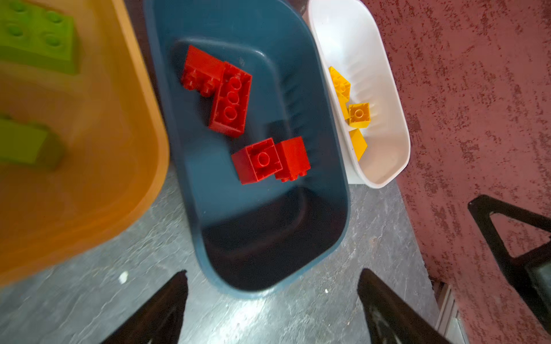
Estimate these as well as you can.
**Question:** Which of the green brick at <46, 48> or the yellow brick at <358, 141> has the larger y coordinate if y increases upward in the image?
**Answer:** the green brick

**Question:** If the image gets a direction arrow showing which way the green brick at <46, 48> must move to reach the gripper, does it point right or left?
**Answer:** right

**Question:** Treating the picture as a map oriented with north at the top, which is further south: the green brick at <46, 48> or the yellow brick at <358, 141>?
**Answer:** the yellow brick

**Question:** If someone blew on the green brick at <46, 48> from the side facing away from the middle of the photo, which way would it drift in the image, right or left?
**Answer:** right

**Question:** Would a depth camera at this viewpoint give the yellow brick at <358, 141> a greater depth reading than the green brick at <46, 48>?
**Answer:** yes

